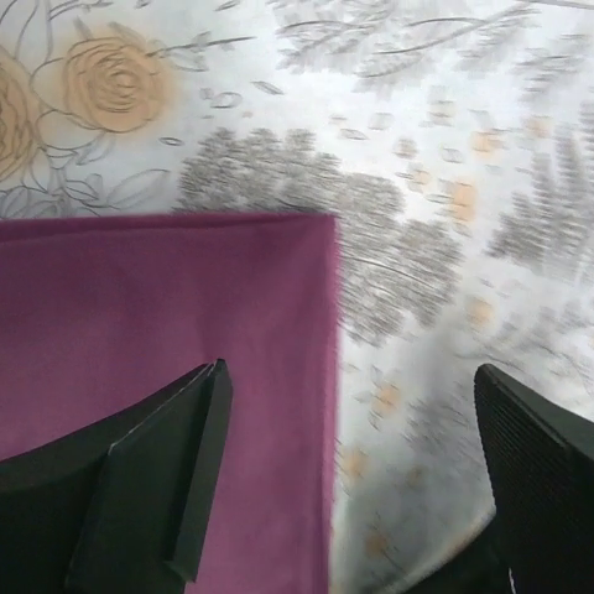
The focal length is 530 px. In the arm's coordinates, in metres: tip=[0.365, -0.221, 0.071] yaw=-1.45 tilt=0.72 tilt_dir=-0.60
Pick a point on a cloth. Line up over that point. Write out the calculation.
Cloth: at (12, 327)
Going straight down, the gripper lands at: (268, 303)
Offset right in the image: about -0.082 m
Offset up in the image: about 0.006 m, after correcting for the viewing angle (in raw pixels, the point is below the landing spot)
Image right, in the arm's axes = (cos(yaw), sin(yaw)) = (cos(-1.45), sin(-1.45)) = (0.121, -0.993)
Image up, in the arm's axes = (-sin(yaw), cos(yaw)) = (0.993, 0.121)
Move = offset right * image right + offset up * image up = -0.082 * (0.121, -0.993) + 0.006 * (0.993, 0.121) = (-0.004, 0.082) m
New position = tip + move = (0.365, -0.221) + (-0.004, 0.082) = (0.361, -0.139) m
Distance to move = sqrt((-0.004)^2 + 0.082^2) = 0.082 m
Lined up to begin with (within 0.02 m)? 0.082 >= 0.02, so no
